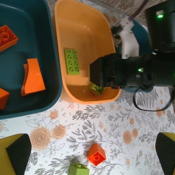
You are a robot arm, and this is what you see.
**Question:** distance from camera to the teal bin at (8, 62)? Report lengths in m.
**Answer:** around 0.277 metres

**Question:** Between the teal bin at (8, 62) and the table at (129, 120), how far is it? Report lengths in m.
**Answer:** around 0.363 metres

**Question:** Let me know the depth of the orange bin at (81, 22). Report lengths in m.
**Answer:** around 0.398 metres

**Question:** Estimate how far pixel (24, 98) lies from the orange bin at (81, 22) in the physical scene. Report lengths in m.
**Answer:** around 0.261 metres

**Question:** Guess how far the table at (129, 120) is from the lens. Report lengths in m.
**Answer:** around 0.443 metres

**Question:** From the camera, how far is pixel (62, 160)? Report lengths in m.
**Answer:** around 0.297 metres

